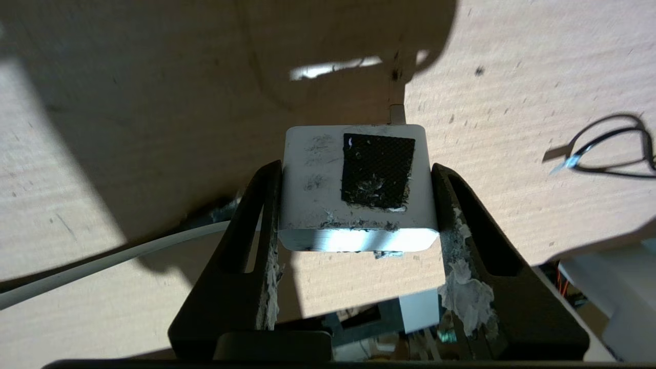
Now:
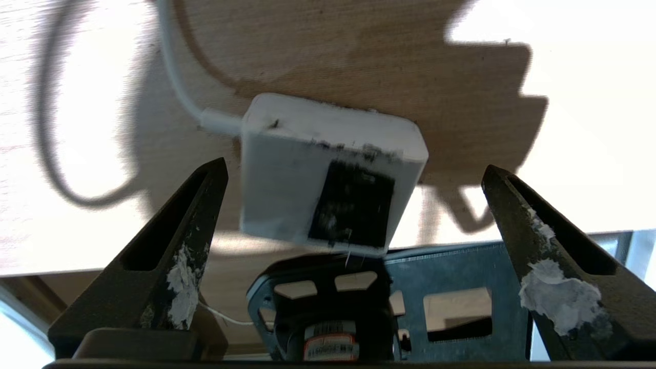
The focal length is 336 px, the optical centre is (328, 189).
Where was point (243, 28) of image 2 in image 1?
[176, 260]
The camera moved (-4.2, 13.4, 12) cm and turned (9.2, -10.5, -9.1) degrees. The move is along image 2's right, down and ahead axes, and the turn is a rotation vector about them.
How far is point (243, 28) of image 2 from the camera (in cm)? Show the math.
Same point in image 1: (176, 260)
Lens distortion: small
With the camera's turn undone = (176, 260) rotated by (-9.2, 10.5, 9.1) degrees = (228, 292)
Shift in y = 292 − 28 = 264 px
Pixels from centre = 292 − 189 = 103 px
Depth = (focal length × move down − pixels from centre × move ahead) ÷ shift = (336 × 13.4 − 103 × 12) ÷ 264 = (4502.4 − 1236) ÷ 264 = 3266.4 ÷ 264 = 12.4 cm
